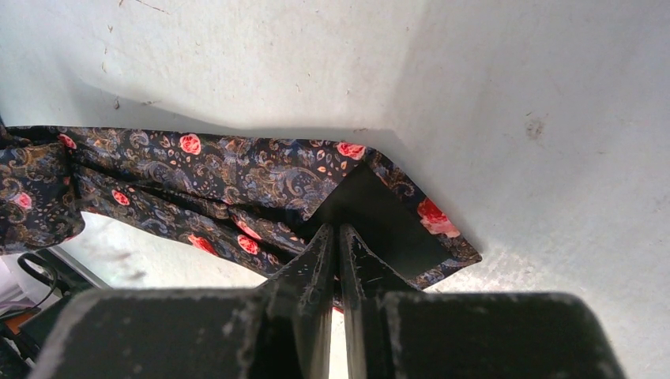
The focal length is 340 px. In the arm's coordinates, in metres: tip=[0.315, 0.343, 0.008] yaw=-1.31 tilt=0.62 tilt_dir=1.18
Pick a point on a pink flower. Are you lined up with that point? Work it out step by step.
Pink flower: at (436, 223)
Going straight down, the gripper lands at: (336, 230)
Offset right in the image ~ 0.042 m
Offset up in the image ~ 0.018 m
Image right, in the arm's axes = (cos(yaw), sin(yaw)) = (cos(-1.31), sin(-1.31)) = (0.258, -0.966)
Image up, in the arm's axes = (-sin(yaw), cos(yaw)) = (0.966, 0.258)
Move = offset right * image right + offset up * image up = 0.042 * (0.258, -0.966) + 0.018 * (0.966, 0.258) = (0.028, -0.036) m
New position = tip + move = (0.315, 0.343) + (0.028, -0.036) = (0.343, 0.307) m
Length of the move = sqrt(0.028**2 + (-0.036)**2) = 0.046 m
Lined up (within 0.02 m)? 0.046 >= 0.02, so no
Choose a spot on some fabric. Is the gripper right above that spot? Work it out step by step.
Fabric: at (220, 193)
Going straight down, the gripper lands at: (336, 230)
Offset right in the image ~ -0.060 m
Offset up in the image ~ 0.007 m
Image right, in the arm's axes = (cos(yaw), sin(yaw)) = (cos(-1.31), sin(-1.31)) = (0.258, -0.966)
Image up, in the arm's axes = (-sin(yaw), cos(yaw)) = (0.966, 0.258)
Move = offset right * image right + offset up * image up = -0.060 * (0.258, -0.966) + 0.007 * (0.966, 0.258) = (-0.009, 0.060) m
New position = tip + move = (0.315, 0.343) + (-0.009, 0.060) = (0.306, 0.403) m
Length of the move = sqrt((-0.009)**2 + 0.060**2) = 0.061 m
Lined up (within 0.02 m)? 0.061 >= 0.02, so no
